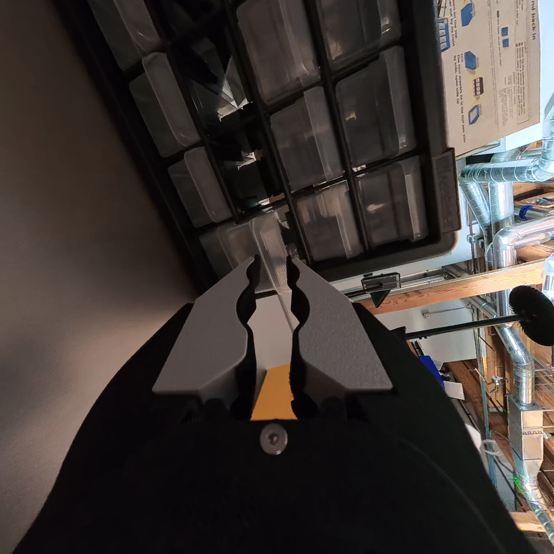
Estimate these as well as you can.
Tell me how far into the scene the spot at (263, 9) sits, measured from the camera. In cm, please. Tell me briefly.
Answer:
From where the picture was taken, the spot at (263, 9) is about 14.0 centimetres away.
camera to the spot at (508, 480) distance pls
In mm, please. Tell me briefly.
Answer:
The spot at (508, 480) lies at roughly 4810 millimetres from the camera.
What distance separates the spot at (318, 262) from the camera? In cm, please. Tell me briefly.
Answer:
Relative to the camera, the spot at (318, 262) sits at a depth of 19.3 centimetres.
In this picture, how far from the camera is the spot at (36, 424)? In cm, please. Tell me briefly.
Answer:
The distance from the camera to the spot at (36, 424) is 10.0 centimetres.
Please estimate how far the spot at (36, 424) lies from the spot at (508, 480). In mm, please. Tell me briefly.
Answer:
The spot at (36, 424) and the spot at (508, 480) are 7967 millimetres apart.
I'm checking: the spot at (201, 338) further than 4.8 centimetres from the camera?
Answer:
yes
